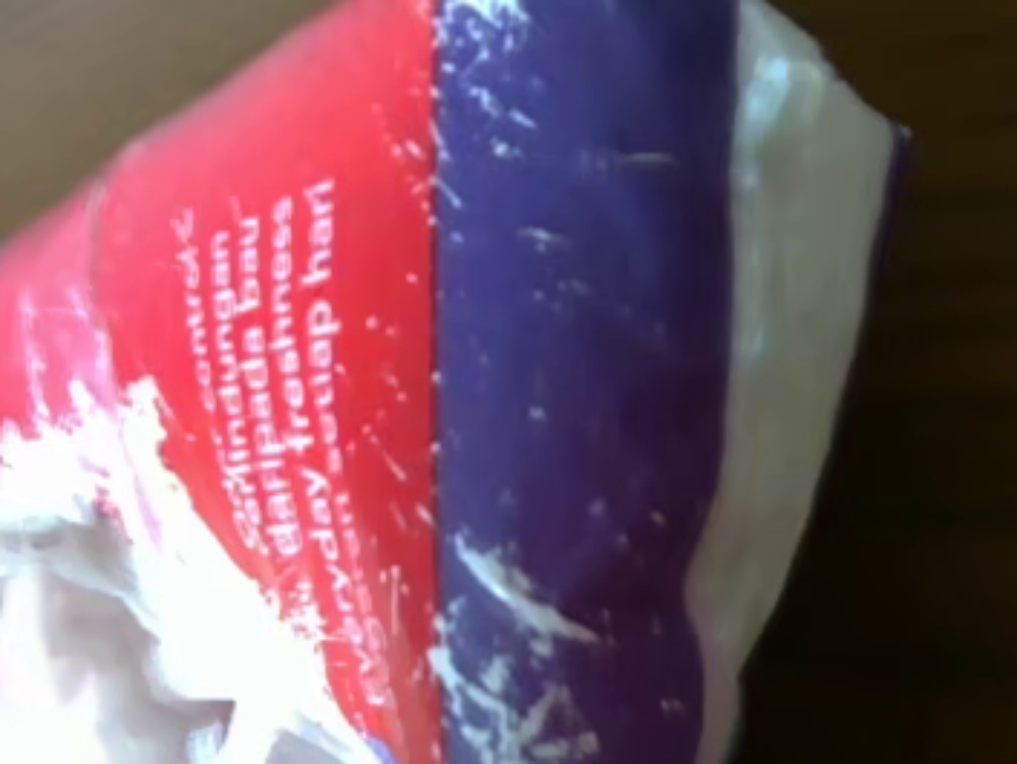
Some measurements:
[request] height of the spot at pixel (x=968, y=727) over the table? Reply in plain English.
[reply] Its height is 0.000 meters.
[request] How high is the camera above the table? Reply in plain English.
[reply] The camera is at 0.107 meters.
